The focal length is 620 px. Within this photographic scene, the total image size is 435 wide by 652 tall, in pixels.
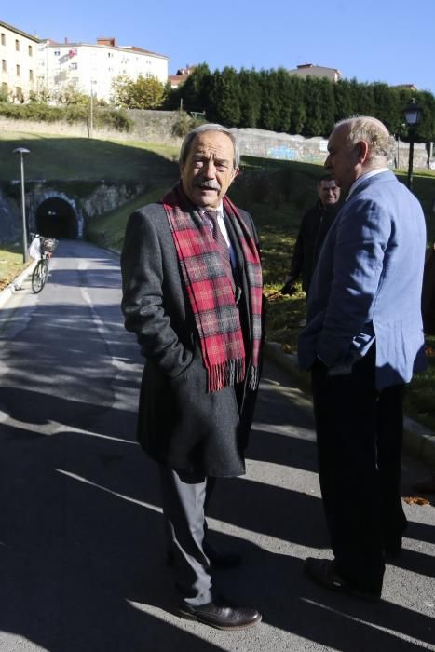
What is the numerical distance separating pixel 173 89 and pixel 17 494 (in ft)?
241

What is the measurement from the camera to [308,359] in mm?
2918

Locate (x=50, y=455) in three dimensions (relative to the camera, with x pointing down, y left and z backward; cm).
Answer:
(97, 124, -464)

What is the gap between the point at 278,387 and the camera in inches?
266

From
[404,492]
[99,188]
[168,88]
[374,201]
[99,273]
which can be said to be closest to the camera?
[374,201]

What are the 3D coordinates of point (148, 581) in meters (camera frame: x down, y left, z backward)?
(1.24, 0.34, -3.03)

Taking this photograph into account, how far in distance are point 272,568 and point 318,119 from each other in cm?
6833

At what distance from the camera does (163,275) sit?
2.59 m

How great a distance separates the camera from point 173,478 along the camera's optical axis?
2684 mm

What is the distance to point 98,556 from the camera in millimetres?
3236

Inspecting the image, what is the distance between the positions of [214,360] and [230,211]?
73cm

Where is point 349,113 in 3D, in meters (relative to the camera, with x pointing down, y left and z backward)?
(-22.70, -14.10, -66.44)

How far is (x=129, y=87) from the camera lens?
76.0 metres

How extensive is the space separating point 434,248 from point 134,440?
9.02 ft

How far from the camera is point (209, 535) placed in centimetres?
348

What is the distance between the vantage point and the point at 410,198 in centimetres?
281

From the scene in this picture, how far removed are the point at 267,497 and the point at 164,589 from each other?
1.17 meters

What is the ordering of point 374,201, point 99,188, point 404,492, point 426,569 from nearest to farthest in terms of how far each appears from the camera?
point 374,201 < point 426,569 < point 404,492 < point 99,188

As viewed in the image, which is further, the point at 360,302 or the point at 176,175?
the point at 176,175

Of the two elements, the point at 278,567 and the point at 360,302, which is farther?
the point at 278,567

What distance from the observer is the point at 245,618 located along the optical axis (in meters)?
2.70

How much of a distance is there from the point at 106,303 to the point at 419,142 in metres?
65.9

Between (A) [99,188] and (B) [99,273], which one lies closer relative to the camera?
(B) [99,273]
